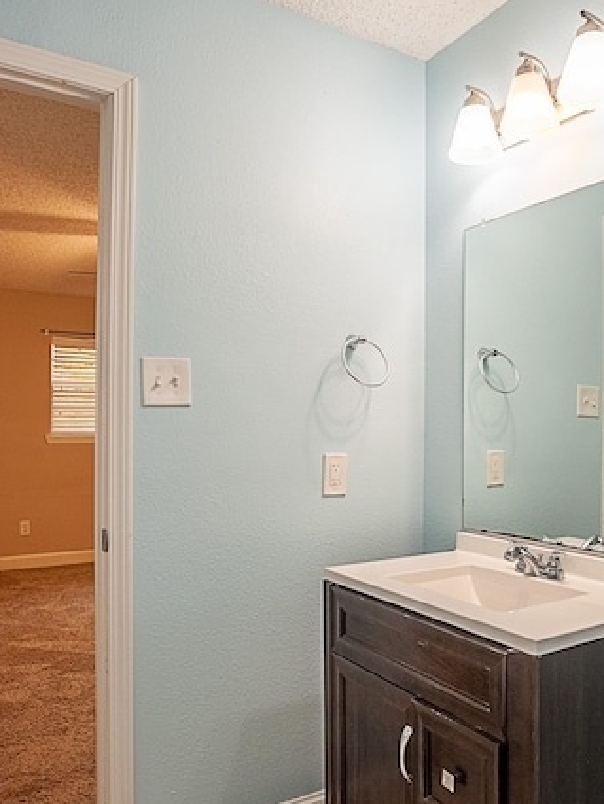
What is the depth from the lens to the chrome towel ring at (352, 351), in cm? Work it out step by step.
Edges: (364, 336), (364, 387)
True size across the view ≈ 15.7 cm
Size in pixels = 387 − 336 = 51 px
Focal length ≈ 670 px
Distance = focal length × true size / size in pixels = 670 × 15.7 / 51 = 206.3 cm
